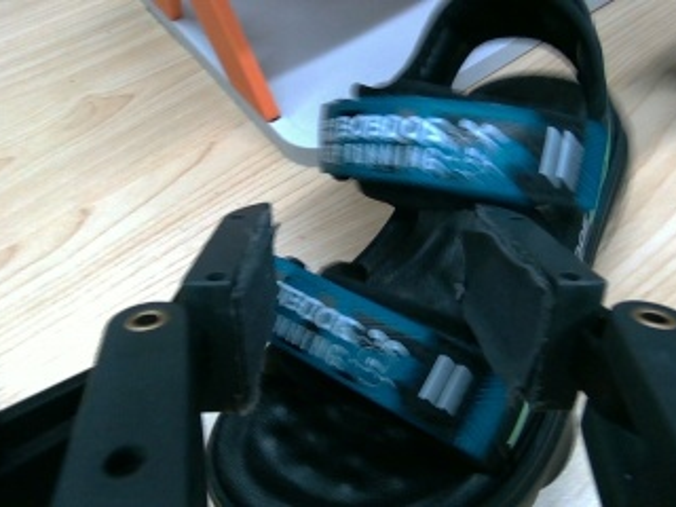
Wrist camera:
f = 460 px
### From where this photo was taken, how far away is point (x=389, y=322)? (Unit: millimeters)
106 millimeters

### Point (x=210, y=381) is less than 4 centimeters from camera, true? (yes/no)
no

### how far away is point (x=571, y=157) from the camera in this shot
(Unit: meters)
0.108 meters

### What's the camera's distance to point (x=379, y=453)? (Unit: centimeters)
10.9 centimeters

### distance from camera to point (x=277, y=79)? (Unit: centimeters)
22.8 centimeters

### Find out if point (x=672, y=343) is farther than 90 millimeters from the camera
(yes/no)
no

